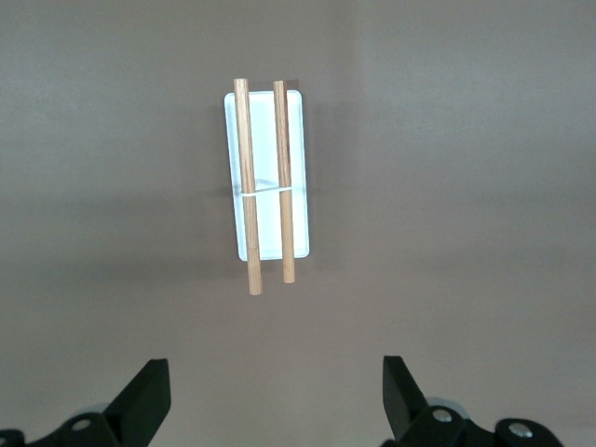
Input: How far into the scene is the surface at (231, 206), counting from the camera? Use a full sentence.
Output: The camera is separated from the surface at (231, 206) by 530 millimetres.
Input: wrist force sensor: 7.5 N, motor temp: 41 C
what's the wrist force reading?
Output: 7.5 N
Input: How do the surface at (77, 128) and the surface at (404, 400) compare, which is closer to the camera? Use a full sentence.
Output: Comparing the surface at (77, 128) and the surface at (404, 400), the smaller distance from the camera belongs to the surface at (404, 400).
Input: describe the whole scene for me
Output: A pale, rounded rectangular object with two wooden sticks lying lengthwise over it sits on a plain grey-brown surface. A thin light strip crosses between the sticks near the middle. Two black gripper fingers reach in from the bottom left and bottom right corners.
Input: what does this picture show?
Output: Two wooden sticks on a pale rounded rectangular object, seen on a plain grey-brown surface with black gripper fingers at the bottom edge.
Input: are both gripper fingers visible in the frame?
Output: Yes, both are.
Input: Can you tell how far the surface at (26, 357) is from the camera? Use a full sentence.
Output: Looking through the camera, the surface at (26, 357) is about 563 millimetres away.
Input: What depth does the camera see the point at (268, 177) at? Use a full sentence.
Output: The image puts the point at (268, 177) at a depth of 518 millimetres.
